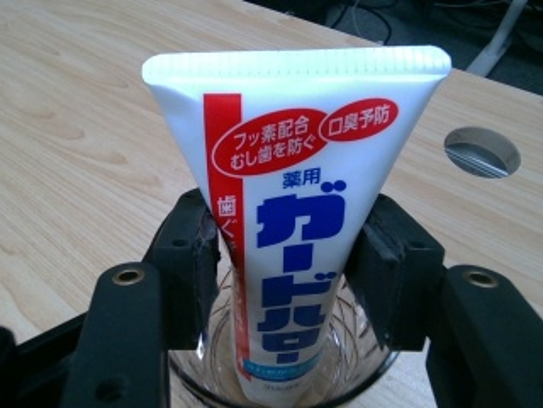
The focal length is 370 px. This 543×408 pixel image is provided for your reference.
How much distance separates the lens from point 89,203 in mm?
243

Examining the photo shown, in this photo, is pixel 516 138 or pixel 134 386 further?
pixel 516 138

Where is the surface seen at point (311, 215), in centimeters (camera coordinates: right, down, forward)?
(0.8, 0.2, 8.0)

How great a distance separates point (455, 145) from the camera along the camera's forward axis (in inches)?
11.00

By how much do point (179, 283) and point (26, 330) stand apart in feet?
0.569

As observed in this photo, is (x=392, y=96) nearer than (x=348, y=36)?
Yes

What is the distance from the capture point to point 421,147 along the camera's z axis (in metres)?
0.270

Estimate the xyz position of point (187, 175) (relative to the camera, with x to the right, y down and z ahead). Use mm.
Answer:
(-59, -20, 256)

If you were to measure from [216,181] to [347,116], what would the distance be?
0.028m

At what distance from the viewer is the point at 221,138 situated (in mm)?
68

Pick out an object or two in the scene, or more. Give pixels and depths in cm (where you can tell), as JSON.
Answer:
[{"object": "glass", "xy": [347, 352]}, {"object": "tube", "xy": [292, 230], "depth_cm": 8.2}]

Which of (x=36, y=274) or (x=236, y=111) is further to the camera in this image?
(x=36, y=274)

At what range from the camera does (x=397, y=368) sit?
184 mm

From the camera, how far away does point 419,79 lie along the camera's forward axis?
2.59 inches

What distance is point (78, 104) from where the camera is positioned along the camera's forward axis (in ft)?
0.993

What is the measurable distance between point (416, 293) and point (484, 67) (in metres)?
1.497

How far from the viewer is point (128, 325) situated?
0.057 meters

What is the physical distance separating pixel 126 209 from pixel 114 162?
0.153 feet
